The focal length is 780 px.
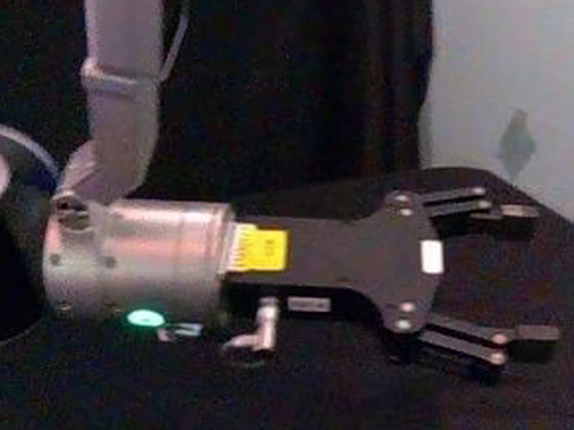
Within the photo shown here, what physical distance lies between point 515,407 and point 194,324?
210 mm

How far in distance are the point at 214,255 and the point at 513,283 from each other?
0.333 meters

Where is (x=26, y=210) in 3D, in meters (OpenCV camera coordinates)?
(-0.110, -0.001, 0.356)

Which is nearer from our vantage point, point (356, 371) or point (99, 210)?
point (99, 210)

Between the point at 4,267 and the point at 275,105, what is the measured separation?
642mm

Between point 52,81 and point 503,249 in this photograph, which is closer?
point 503,249

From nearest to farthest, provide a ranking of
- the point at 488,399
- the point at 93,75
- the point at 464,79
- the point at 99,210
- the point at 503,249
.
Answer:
1. the point at 93,75
2. the point at 99,210
3. the point at 488,399
4. the point at 503,249
5. the point at 464,79

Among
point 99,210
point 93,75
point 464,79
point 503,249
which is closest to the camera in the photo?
point 93,75

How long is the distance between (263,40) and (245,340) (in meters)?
0.657

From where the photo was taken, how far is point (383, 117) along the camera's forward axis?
97.8cm

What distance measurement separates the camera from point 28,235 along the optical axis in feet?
1.160

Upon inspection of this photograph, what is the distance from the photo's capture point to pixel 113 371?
20.69 inches

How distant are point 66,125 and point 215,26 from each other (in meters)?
0.198

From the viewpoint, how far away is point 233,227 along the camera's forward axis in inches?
14.40

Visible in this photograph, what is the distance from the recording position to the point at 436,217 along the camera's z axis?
377mm

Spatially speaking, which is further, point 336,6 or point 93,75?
point 336,6

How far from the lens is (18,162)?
380 mm

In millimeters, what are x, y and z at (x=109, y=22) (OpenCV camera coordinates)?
(-54, -60, 261)

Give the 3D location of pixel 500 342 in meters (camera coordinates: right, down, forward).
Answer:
(0.090, 0.054, 0.317)

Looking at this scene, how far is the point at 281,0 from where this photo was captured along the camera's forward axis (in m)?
0.932

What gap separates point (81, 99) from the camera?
904 mm

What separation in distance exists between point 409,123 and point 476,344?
70.2 cm

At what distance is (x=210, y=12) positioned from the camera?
2.994 ft
